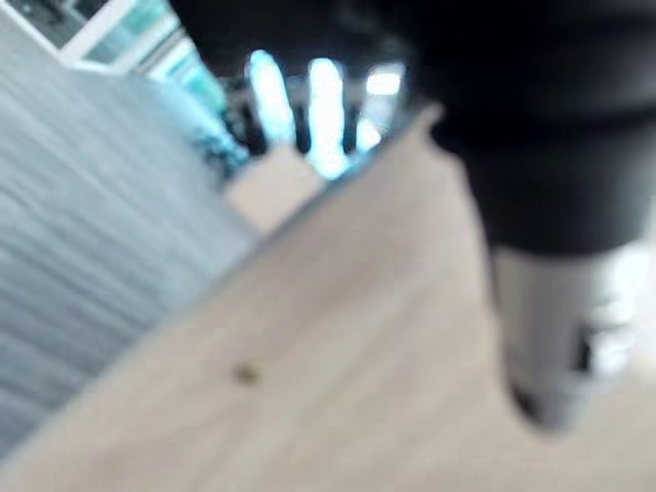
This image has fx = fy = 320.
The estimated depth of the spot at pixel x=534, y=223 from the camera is 3.4 inches.
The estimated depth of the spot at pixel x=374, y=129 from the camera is 8.1 inches.
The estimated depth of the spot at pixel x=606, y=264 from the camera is 3.5 inches.
